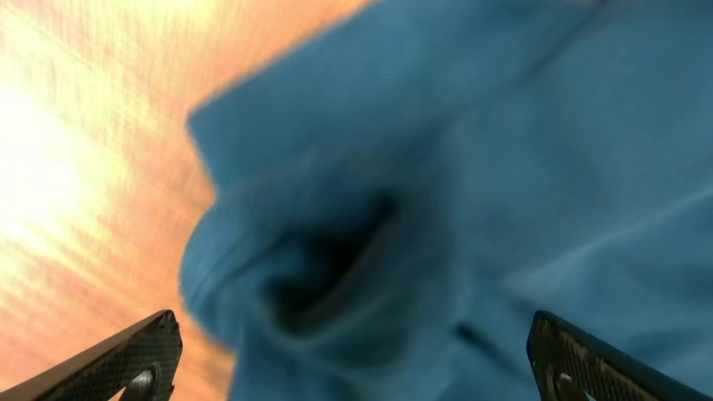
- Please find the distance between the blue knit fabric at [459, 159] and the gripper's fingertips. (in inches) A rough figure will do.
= 4
